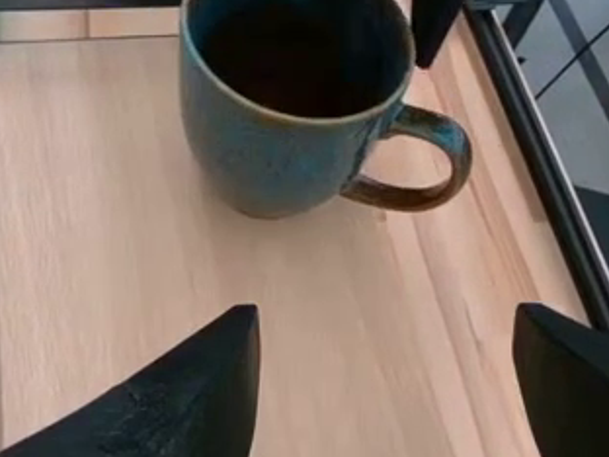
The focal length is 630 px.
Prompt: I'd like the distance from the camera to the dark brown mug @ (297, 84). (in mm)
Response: 302 millimetres.

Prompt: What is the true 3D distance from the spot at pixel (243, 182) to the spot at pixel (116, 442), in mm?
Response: 227 millimetres.

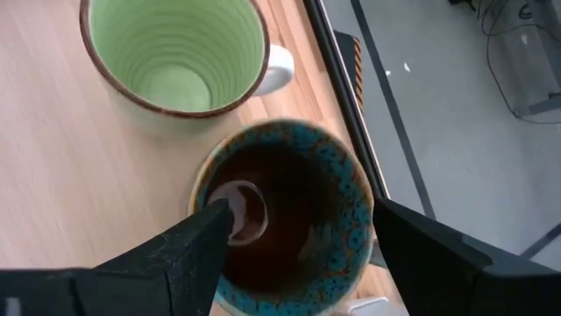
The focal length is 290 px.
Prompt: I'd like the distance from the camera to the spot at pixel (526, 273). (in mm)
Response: 54 millimetres.

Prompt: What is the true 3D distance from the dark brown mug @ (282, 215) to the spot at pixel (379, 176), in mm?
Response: 300 millimetres.

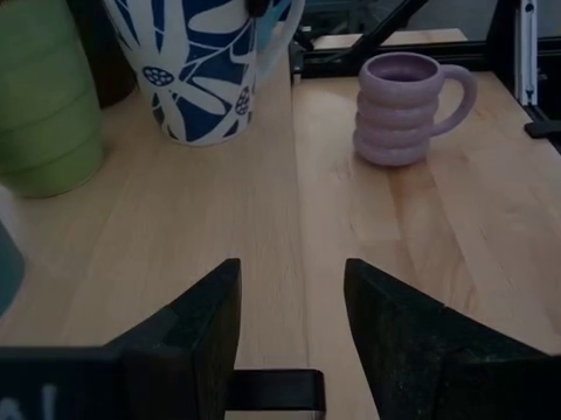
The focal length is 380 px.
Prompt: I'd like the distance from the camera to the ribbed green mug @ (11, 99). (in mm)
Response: 170 millimetres.

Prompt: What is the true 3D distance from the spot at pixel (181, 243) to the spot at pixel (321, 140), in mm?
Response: 348 millimetres.

